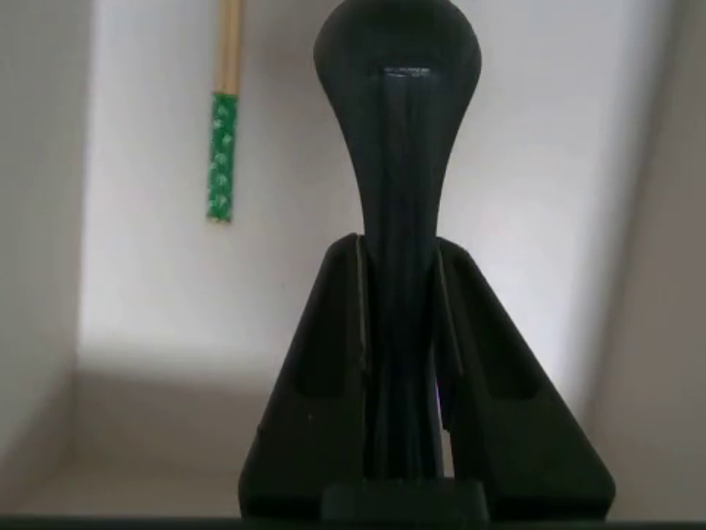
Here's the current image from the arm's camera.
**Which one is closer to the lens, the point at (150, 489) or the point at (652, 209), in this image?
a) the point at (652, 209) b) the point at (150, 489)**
a

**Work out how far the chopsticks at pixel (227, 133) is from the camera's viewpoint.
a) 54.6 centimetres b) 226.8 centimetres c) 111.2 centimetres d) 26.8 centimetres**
d

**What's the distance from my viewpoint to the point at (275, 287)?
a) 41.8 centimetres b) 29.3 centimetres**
b

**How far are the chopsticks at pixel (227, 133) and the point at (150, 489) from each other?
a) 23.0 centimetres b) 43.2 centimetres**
a

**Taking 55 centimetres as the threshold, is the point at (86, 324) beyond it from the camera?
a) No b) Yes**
a

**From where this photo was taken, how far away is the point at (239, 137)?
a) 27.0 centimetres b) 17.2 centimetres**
a

